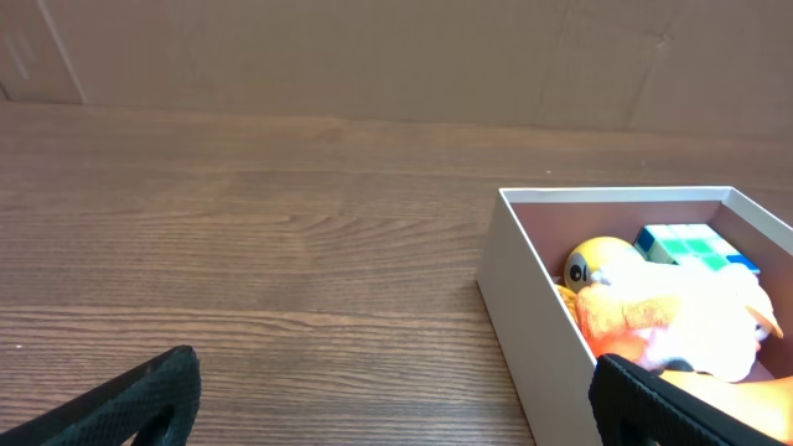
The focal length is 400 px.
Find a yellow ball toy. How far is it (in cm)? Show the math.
Position in the image: (604, 249)
Edge pixels: (564, 275), (629, 244)
Size in pixels = sqrt((629 - 564)^2 + (275 - 244)^2) = 72 px
True size: about 5.2 cm
Distance from the camera = focal length * true size / size in pixels = 400 * 5.2 / 72 = 28.9 cm
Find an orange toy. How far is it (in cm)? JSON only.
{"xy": [756, 402], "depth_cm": 20.5}
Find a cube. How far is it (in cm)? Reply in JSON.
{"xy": [689, 245], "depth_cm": 30.4}
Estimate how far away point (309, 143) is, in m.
0.527
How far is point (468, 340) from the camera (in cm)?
29.3
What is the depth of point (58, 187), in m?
0.417
